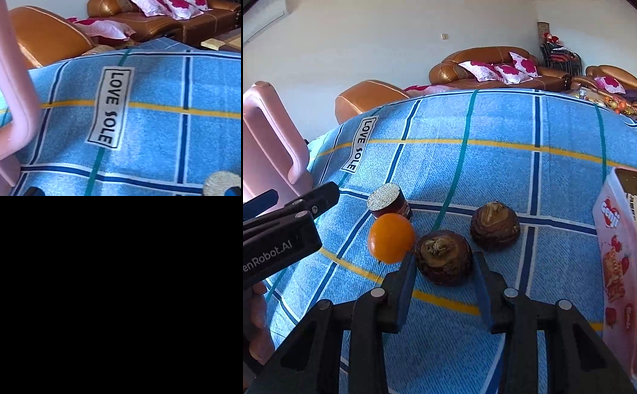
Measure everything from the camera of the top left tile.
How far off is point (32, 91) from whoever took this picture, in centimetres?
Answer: About 15.3 cm
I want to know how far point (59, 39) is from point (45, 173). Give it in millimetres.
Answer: About 766 mm
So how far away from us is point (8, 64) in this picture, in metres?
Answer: About 0.129 m
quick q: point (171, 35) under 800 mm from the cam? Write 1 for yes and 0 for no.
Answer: 0
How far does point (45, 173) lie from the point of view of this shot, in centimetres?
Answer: About 19.1 cm
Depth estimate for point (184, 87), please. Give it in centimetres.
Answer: About 22.5 cm
